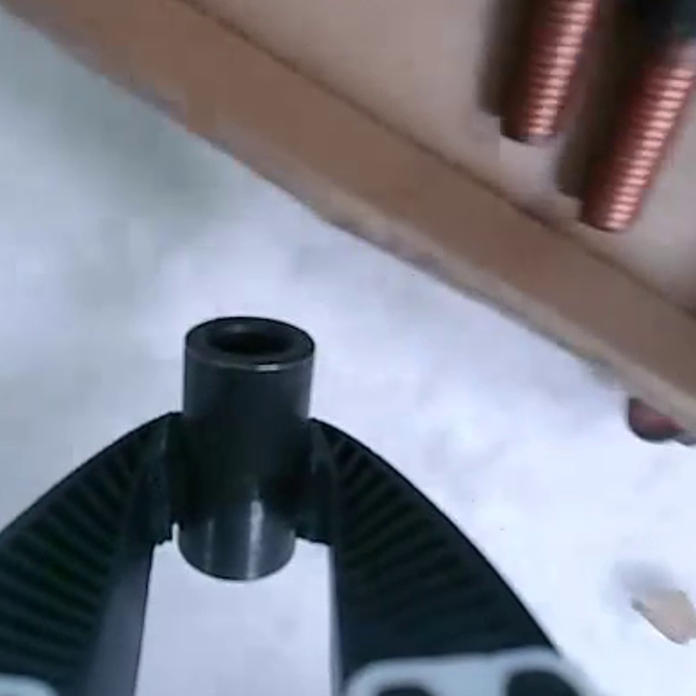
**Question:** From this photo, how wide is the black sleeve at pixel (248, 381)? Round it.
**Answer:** 2 centimetres or so.

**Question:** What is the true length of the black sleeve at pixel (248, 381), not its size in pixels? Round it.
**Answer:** around 4 centimetres

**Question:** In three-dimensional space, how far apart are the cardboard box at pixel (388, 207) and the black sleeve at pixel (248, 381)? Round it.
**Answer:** Estimated: 3 centimetres.

